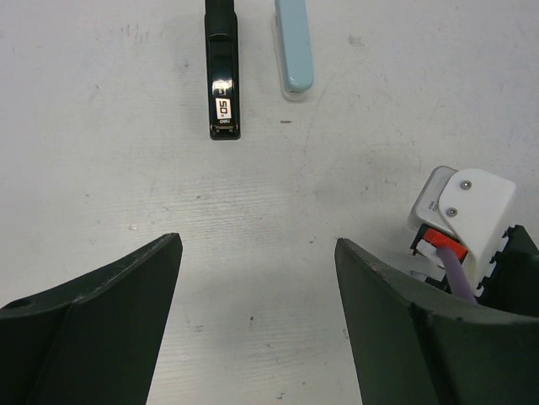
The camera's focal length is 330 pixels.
**Question:** Operator question: is the pale blue-white stapler to the gripper's left in this view? (yes/no)
**Answer:** no

**Question:** Estimate the distance from the camera to the pale blue-white stapler. (Unit: inches) Reply in plain English.
**Answer:** 12.9 in or so.

